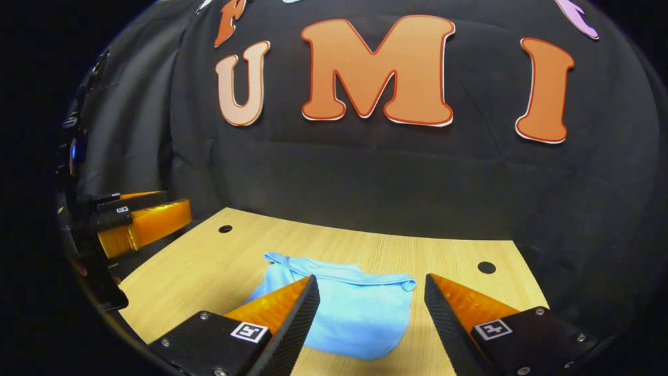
Question: Between the folded shirt seen at 356,312 and the surface at 339,189, which is nearer the lens?
Answer: the folded shirt seen at 356,312

Question: Tell me the distance from the camera to the surface at 414,180.
Answer: 47.5 cm

Question: If I drew a straight line from the folded shirt seen at 356,312 to the surface at 228,87, how long would it be?
Answer: 78.1 cm

Question: Tell me the distance from the viewpoint to the surface at 386,181.
Answer: 50.7 cm

Question: I want to know how far the surface at 386,181 is from the surface at 339,189.
Answer: 13.3 cm

